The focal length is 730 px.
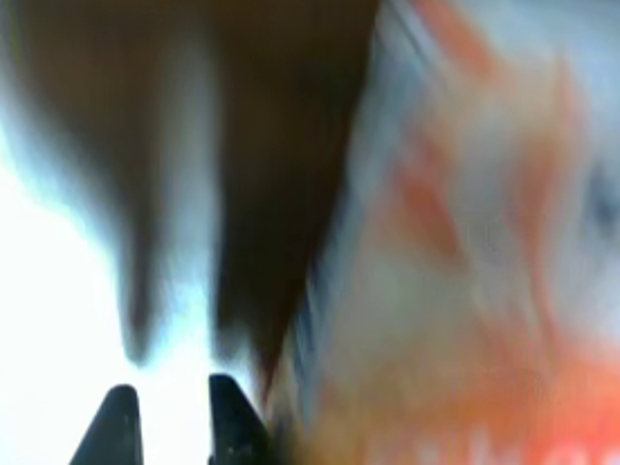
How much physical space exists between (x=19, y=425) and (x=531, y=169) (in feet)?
0.26

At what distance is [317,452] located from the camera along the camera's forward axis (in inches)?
3.43

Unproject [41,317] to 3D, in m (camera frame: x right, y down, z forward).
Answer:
(-0.036, 0.012, 0.094)

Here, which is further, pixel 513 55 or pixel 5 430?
pixel 5 430

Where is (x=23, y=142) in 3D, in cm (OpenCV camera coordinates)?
(-3.2, -1.0, 7.9)

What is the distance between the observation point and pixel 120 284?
9.3 cm

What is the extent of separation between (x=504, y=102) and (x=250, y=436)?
44 millimetres

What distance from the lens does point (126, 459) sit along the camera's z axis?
0.232 feet

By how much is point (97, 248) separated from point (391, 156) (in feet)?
0.12

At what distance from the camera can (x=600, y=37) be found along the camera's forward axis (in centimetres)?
8.1

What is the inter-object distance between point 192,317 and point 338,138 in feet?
0.10

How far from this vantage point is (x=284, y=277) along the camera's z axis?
0.315 feet

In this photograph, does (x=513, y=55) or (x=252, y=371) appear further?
(x=252, y=371)

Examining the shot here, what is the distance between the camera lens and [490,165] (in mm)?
84

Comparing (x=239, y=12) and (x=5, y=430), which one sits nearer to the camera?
(x=239, y=12)

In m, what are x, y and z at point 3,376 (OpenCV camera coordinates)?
(-0.044, 0.021, 0.100)

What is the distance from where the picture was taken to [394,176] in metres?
0.09

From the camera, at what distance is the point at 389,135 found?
0.08 meters

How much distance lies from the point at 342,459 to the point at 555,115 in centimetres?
4.4

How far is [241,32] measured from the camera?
7.5 centimetres
